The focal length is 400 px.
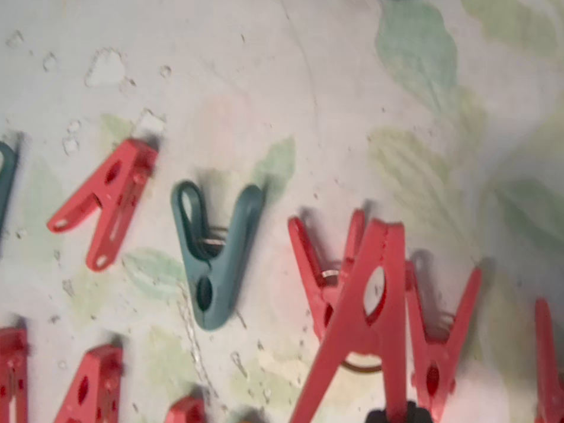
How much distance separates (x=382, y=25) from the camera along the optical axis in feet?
0.537

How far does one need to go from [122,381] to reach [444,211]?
0.162 m

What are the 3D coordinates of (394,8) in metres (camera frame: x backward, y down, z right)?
(-0.162, -0.081, 0.049)

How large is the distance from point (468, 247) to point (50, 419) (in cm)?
20.8

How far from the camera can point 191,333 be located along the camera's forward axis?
0.645 ft

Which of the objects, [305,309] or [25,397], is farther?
[25,397]

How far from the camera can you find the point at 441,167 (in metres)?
0.152

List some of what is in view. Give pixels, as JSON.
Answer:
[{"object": "red clothespin", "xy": [363, 313]}]

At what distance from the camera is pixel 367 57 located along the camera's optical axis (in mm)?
166

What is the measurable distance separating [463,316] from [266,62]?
13.2 centimetres

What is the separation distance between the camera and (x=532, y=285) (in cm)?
13.7

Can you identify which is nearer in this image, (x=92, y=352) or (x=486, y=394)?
(x=486, y=394)

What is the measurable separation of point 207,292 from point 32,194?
10.7cm

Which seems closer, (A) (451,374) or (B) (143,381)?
(A) (451,374)

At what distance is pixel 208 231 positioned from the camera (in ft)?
0.635

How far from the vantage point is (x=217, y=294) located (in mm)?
176

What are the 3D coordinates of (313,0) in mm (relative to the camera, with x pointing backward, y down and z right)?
(-177, -88, 15)

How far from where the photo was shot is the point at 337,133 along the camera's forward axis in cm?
17.1
